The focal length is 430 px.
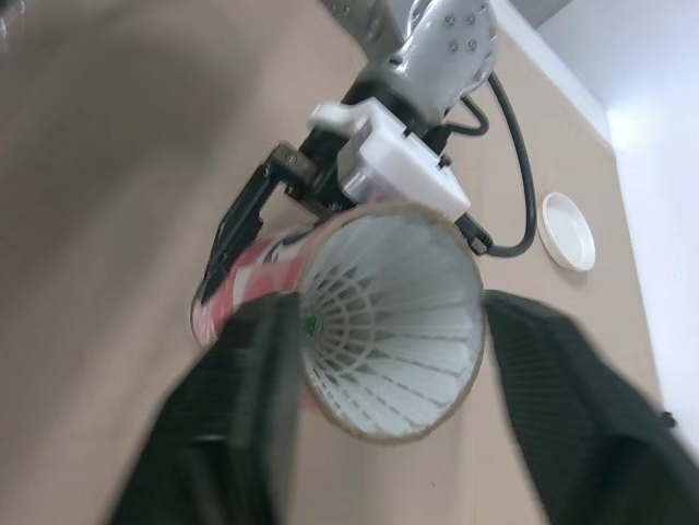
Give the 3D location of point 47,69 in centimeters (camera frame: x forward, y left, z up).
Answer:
(23.5, 16.7, 10.6)

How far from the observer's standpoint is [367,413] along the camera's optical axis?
0.124 meters

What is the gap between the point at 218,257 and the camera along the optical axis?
182 mm

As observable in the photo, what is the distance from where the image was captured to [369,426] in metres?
0.119

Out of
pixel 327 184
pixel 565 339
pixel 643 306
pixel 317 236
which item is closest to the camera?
pixel 565 339

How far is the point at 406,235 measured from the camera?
0.427 feet

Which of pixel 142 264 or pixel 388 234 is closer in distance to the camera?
pixel 388 234

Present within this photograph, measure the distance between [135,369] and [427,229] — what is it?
0.162m

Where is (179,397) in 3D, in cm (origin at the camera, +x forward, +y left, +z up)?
(6.9, 2.7, -2.2)

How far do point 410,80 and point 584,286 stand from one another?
1.280ft

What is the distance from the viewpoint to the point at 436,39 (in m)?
0.200

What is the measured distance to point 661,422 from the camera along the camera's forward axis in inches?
2.45

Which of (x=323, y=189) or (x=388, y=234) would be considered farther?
(x=323, y=189)

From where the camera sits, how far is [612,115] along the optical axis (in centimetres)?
80.8

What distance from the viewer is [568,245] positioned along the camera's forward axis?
1.628 feet

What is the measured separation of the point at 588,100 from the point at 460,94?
28.99 inches

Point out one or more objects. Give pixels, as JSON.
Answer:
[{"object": "white shuttlecock", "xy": [382, 318]}]

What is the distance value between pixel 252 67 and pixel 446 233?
256 millimetres
